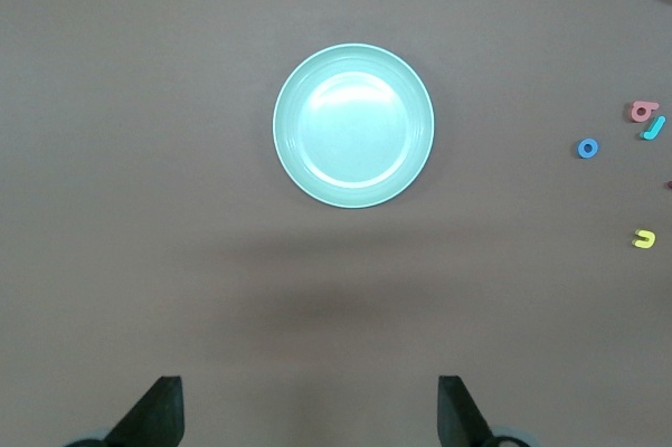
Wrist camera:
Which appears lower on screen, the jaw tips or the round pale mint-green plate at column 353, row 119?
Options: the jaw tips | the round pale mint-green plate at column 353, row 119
the jaw tips
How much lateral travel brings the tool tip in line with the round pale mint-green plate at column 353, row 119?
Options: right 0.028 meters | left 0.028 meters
right 0.028 meters
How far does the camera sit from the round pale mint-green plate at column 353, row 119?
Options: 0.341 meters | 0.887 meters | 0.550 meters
0.550 meters
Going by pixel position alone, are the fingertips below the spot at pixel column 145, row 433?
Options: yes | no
no
